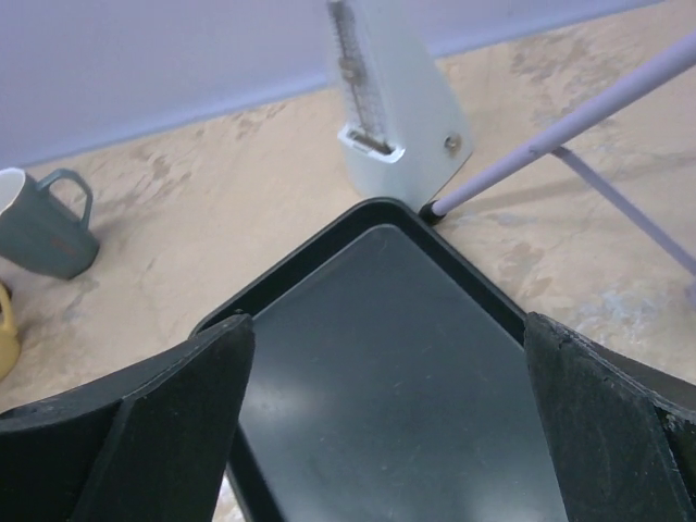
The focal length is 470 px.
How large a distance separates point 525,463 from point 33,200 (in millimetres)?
511

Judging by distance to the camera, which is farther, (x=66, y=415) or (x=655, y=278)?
(x=655, y=278)

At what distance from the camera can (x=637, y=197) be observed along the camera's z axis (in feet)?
1.21

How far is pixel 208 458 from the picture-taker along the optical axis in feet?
0.38

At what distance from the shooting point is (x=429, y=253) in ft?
1.34

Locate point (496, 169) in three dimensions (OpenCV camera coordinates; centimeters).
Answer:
(10.1, -6.3, 31.5)

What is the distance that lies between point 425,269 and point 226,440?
0.30m

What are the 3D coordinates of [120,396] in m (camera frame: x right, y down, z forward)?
(-0.041, 0.025, 0.088)

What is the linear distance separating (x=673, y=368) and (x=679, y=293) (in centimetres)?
5.8

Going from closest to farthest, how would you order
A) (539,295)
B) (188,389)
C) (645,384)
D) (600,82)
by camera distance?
1. (645,384)
2. (188,389)
3. (539,295)
4. (600,82)

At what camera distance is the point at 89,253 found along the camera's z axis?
566 millimetres

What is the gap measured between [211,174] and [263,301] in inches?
8.80

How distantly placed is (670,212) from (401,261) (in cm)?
22.2

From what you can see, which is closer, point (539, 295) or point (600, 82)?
point (539, 295)

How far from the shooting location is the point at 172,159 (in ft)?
2.09

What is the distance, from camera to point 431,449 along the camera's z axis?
1.064 ft

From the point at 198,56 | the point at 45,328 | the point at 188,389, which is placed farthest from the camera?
the point at 198,56

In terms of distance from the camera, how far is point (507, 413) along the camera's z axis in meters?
0.32

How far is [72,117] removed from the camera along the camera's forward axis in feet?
2.35

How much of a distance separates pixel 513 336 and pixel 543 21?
0.40m

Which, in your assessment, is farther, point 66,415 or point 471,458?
point 471,458

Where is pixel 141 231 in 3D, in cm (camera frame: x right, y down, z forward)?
(-24.0, -3.5, 57.4)

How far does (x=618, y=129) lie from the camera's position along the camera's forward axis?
0.41 meters
